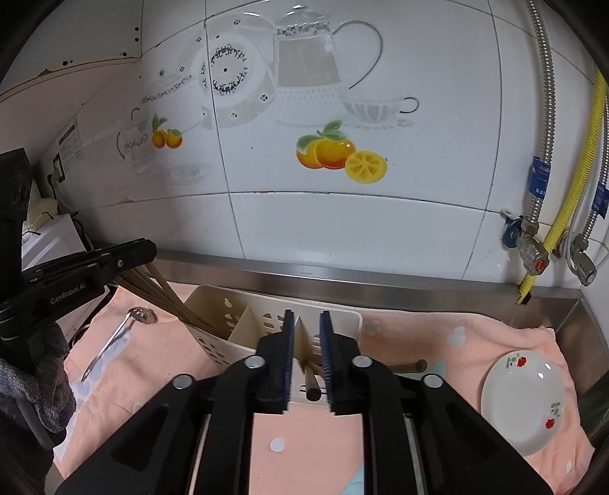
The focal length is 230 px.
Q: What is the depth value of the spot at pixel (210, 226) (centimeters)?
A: ~34.2 cm
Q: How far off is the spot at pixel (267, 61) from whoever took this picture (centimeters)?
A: ~18.3 cm
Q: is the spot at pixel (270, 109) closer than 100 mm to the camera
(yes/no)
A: no
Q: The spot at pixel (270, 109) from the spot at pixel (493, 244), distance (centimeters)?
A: ~32.4 cm
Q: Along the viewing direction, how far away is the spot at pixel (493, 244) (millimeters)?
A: ~237 mm
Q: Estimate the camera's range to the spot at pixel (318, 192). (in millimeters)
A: ~270 mm
